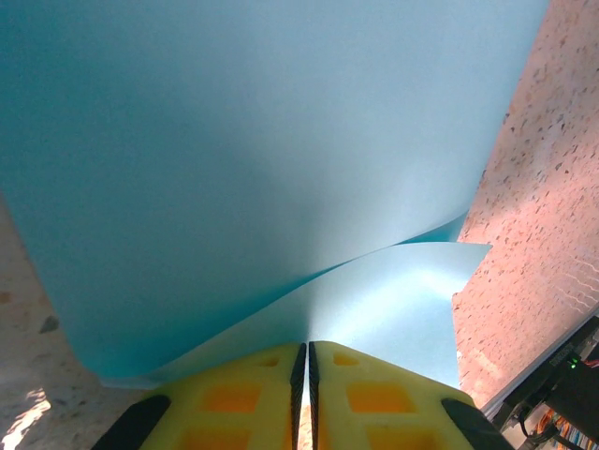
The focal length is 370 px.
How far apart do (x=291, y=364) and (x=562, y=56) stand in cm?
10.6

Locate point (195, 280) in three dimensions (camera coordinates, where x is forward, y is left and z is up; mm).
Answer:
(63, 18, -10)

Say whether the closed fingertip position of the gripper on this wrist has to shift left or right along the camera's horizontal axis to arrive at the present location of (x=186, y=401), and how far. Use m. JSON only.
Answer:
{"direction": "left", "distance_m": 0.021}

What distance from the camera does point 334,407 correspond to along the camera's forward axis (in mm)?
61

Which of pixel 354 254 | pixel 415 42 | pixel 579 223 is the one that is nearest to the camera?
pixel 415 42

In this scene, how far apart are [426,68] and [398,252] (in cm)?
4.5

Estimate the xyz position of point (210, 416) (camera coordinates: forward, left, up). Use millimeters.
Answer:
(58, 14, -31)

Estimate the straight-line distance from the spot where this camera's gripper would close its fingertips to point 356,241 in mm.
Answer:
34

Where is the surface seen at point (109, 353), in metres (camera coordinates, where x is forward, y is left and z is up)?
(0.060, 0.031, -0.021)

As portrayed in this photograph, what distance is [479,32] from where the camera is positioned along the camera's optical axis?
7.4 cm

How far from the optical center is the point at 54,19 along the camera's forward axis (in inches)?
1.43

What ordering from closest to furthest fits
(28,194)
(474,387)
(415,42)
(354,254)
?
(28,194) → (415,42) → (354,254) → (474,387)

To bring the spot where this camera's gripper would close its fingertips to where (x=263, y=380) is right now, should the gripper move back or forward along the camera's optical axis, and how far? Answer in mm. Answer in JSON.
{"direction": "back", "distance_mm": 24}

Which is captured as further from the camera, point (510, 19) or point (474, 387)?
point (474, 387)

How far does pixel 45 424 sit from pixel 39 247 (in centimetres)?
3.4

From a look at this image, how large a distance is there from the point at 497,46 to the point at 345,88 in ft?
0.142

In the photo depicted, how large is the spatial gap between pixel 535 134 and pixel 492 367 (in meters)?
0.192

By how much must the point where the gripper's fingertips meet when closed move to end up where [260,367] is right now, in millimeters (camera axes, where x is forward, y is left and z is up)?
(-19, 9, 5)

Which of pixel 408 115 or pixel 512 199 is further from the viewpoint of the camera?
pixel 512 199

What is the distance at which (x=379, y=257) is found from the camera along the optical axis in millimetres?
92

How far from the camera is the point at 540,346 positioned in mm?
319

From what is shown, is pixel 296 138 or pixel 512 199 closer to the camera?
pixel 296 138

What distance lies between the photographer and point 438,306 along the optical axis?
12.1 centimetres

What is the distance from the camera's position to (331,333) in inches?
3.76

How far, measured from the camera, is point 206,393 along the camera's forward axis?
0.065 meters

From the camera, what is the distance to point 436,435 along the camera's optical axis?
0.054 m

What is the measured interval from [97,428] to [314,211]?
57 mm
